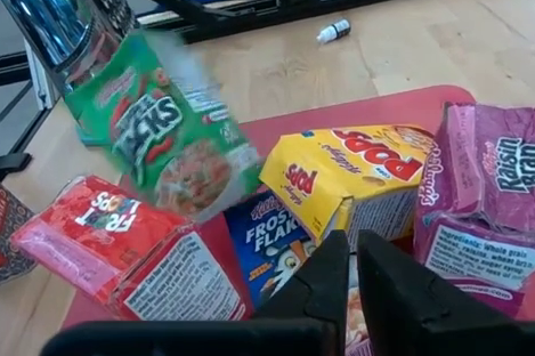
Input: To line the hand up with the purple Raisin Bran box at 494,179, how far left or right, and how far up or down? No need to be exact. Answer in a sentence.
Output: The move is 54mm to the right and 10mm up.
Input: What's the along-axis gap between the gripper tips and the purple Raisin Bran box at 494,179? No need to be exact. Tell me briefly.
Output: The purple Raisin Bran box at 494,179: 28mm.
